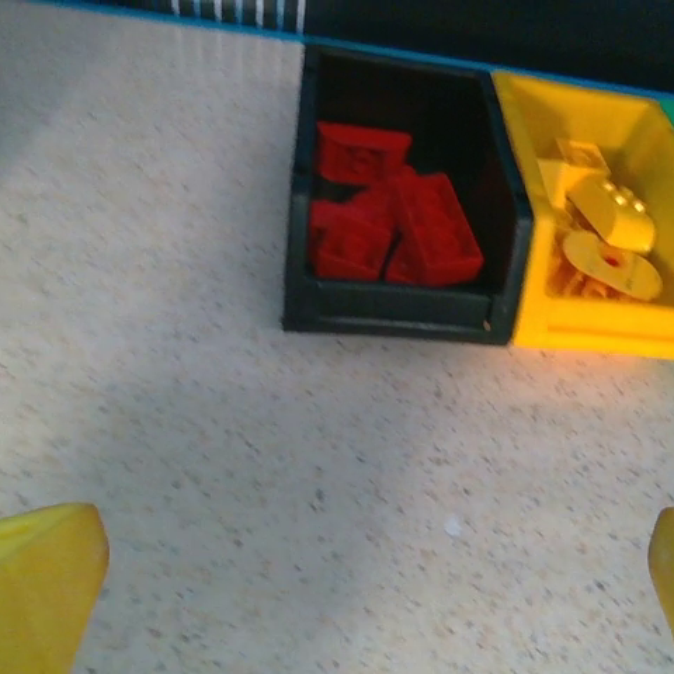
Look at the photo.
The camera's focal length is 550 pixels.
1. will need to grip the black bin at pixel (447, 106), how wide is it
Around 11.7 cm.
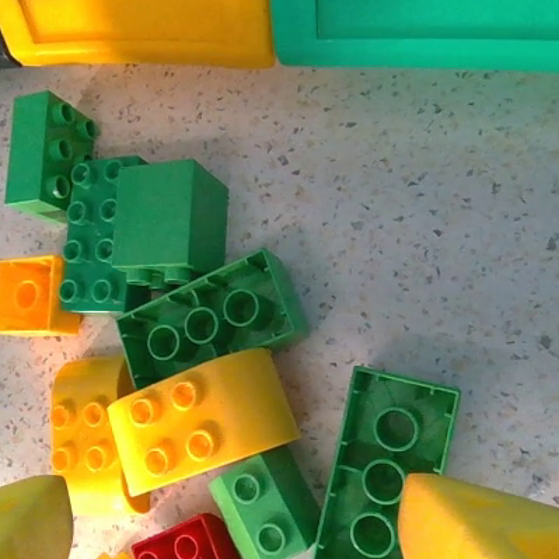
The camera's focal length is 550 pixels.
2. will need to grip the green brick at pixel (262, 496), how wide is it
Around 3.1 cm.
